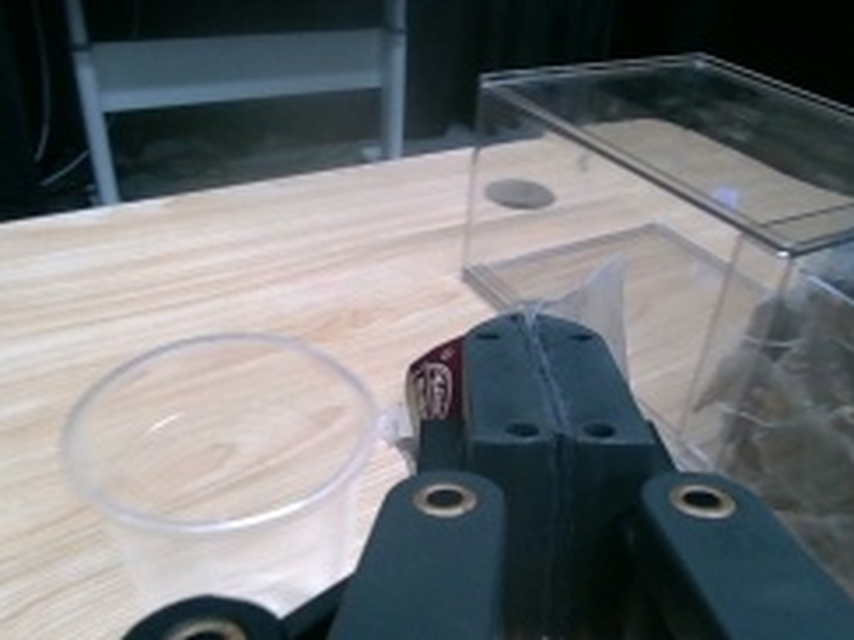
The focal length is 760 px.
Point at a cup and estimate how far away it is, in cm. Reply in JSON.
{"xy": [218, 445], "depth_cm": 21.7}
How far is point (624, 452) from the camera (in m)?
0.081
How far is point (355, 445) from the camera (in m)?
0.195
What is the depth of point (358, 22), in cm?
192.4
